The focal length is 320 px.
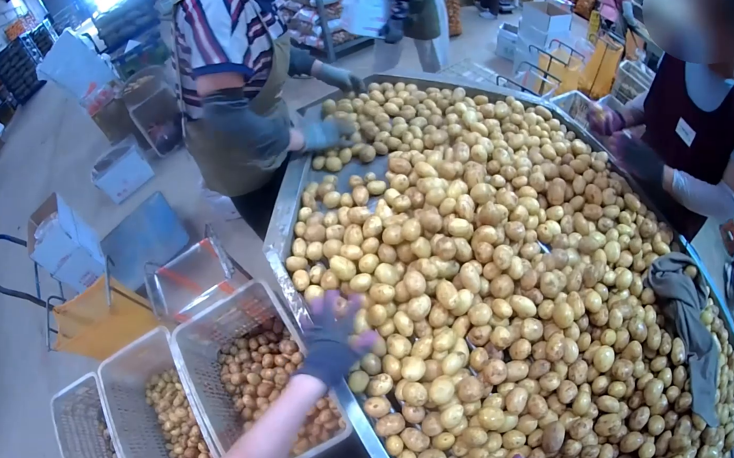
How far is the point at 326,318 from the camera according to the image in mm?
506

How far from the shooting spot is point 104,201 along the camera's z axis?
1.832 meters

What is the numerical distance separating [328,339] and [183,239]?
3.987 feet

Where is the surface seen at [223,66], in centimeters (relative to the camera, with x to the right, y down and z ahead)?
(-25.7, -31.5, 51.3)

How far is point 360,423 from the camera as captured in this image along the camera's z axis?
1.466ft

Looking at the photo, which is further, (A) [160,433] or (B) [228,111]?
(A) [160,433]

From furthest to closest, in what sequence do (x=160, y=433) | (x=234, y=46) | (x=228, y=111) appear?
(x=160, y=433) → (x=228, y=111) → (x=234, y=46)

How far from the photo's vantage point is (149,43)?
5.348 ft

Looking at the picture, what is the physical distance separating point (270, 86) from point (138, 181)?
1824mm

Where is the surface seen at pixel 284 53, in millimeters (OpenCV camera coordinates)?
(-183, -431, 683)

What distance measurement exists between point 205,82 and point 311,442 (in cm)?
100.9

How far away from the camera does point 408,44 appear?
1.709m

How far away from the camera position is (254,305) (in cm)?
97.6

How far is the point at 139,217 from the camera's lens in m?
1.485

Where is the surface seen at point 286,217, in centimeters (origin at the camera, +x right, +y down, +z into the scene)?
(-18.1, -2.6, 71.1)

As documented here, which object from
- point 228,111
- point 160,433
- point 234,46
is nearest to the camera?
point 234,46

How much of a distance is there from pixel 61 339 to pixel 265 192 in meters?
0.912

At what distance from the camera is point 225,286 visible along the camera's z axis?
2.661 feet

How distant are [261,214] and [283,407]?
75.2cm

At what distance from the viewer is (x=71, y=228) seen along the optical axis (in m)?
1.131

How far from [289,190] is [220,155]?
0.192 metres
